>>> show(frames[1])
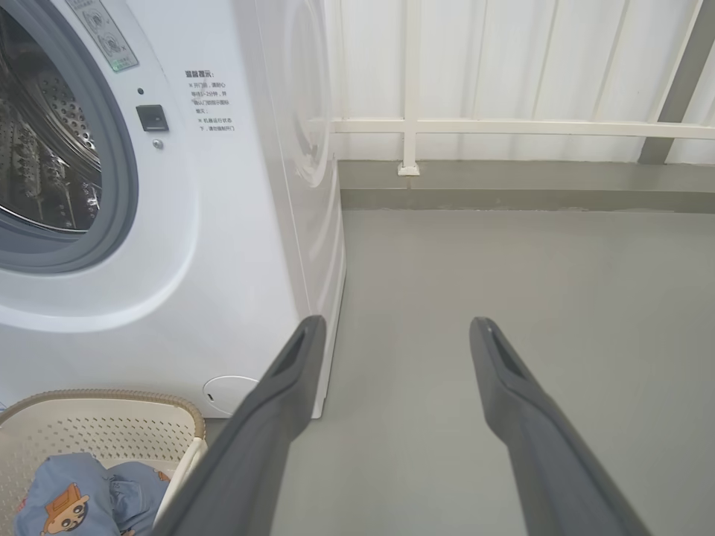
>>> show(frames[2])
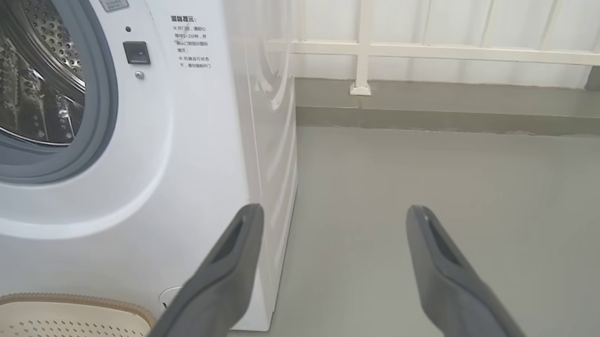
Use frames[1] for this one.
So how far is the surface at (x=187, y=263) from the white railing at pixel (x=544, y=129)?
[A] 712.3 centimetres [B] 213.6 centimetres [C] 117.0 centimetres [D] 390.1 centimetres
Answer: [C] 117.0 centimetres
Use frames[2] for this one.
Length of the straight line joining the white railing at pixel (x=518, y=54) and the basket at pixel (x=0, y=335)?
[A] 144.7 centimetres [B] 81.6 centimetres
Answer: [A] 144.7 centimetres
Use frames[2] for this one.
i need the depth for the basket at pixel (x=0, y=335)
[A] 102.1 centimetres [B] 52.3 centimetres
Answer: [B] 52.3 centimetres
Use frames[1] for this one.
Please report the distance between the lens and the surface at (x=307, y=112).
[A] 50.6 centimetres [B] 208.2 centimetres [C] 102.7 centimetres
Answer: [A] 50.6 centimetres
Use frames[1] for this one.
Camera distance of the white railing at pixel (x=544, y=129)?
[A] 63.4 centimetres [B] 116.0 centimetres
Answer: [B] 116.0 centimetres
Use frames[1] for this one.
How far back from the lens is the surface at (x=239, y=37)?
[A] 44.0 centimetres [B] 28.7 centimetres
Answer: [B] 28.7 centimetres
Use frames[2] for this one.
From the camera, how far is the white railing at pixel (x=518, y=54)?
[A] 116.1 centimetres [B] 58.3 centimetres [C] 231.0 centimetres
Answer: [A] 116.1 centimetres
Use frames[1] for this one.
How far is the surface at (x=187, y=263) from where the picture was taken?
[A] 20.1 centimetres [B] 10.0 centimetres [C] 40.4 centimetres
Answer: [C] 40.4 centimetres
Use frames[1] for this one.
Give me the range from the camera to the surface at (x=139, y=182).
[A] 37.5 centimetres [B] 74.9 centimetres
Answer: [A] 37.5 centimetres
